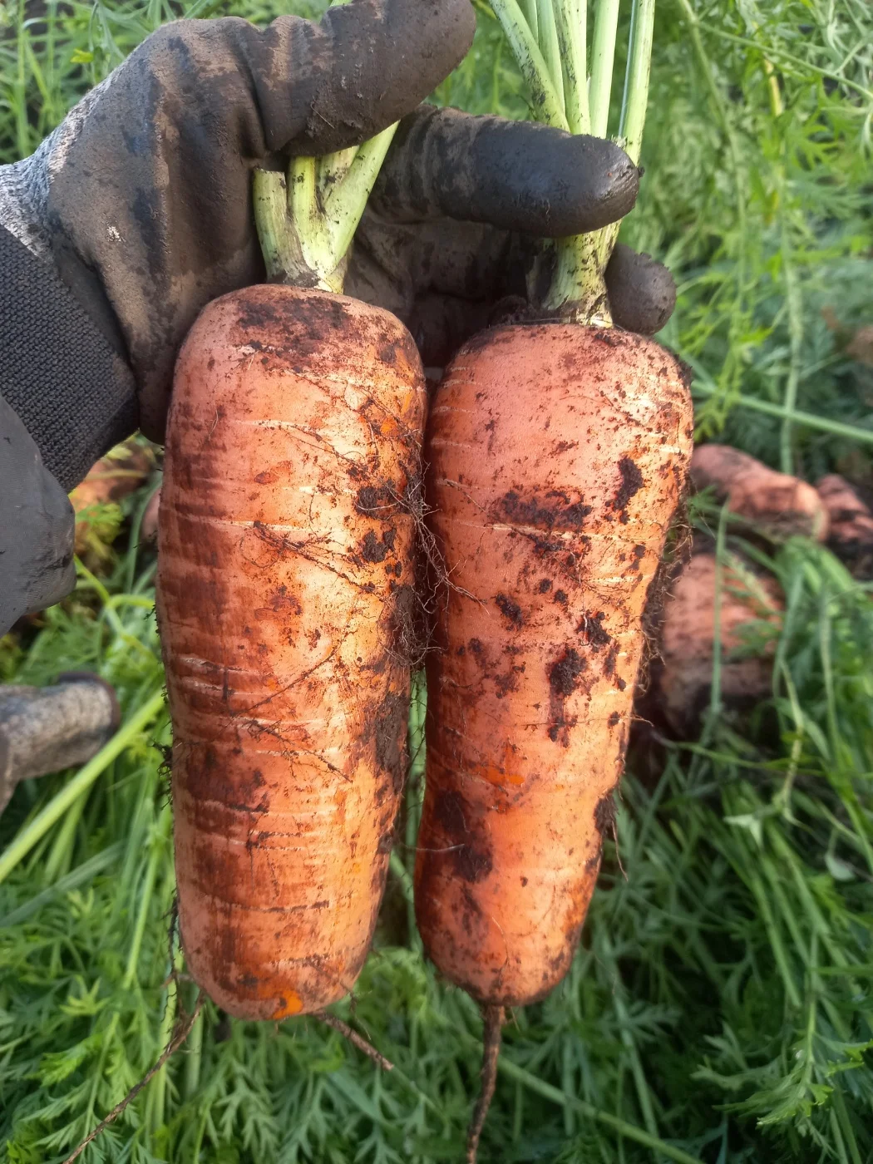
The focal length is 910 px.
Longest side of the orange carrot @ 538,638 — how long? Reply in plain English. At full length, the orange carrot @ 538,638 measures close to 0.190m.
